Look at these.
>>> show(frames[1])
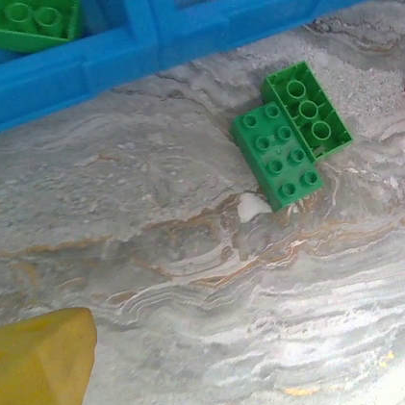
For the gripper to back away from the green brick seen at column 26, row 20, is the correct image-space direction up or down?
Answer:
Down.
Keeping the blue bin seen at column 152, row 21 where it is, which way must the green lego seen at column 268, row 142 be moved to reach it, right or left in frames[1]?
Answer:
Left.
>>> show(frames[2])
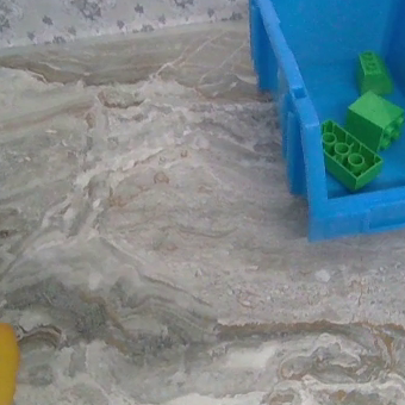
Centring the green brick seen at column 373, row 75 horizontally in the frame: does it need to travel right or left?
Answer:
Left.
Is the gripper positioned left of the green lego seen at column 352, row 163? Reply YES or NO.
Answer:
YES.
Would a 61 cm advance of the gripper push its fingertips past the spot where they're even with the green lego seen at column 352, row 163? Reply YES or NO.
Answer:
YES.
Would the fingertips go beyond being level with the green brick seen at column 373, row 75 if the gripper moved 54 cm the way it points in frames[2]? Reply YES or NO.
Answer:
YES.
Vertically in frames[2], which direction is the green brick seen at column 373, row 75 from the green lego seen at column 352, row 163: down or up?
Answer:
Up.
